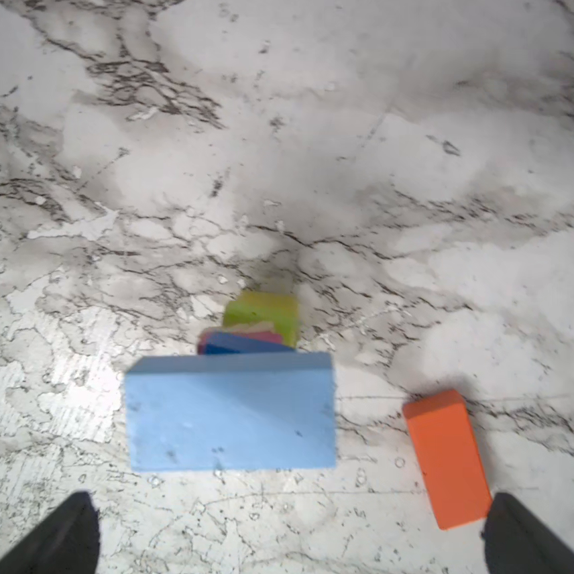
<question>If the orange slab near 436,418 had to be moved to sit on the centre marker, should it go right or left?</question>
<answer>left</answer>
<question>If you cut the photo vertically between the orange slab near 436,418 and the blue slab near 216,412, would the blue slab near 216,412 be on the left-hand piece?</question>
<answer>yes</answer>
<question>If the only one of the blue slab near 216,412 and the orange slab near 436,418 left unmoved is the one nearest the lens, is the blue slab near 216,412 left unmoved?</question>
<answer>yes</answer>
